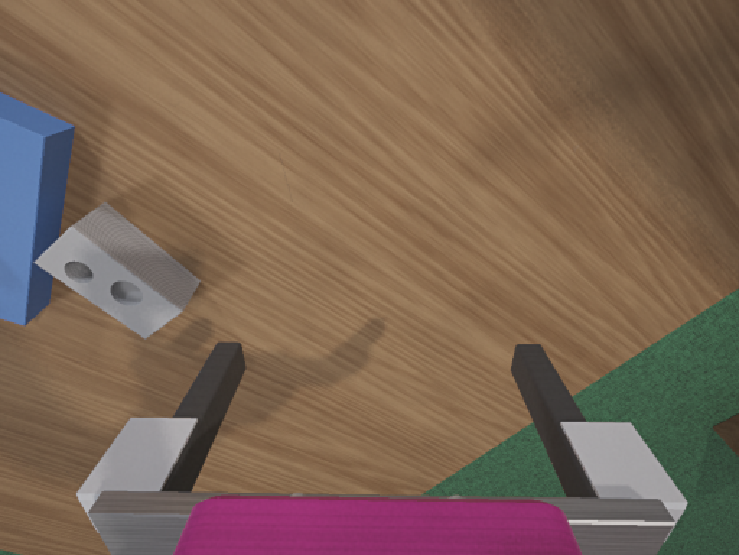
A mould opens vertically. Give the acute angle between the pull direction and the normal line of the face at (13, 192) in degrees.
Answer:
0
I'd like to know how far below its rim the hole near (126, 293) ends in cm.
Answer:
0.4
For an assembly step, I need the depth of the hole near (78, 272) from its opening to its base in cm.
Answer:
1.0
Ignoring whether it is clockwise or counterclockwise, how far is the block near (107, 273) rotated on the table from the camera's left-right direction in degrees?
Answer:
54
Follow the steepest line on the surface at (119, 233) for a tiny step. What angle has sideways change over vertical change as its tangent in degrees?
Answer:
0
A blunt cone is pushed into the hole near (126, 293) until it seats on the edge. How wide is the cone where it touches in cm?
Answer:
1.7
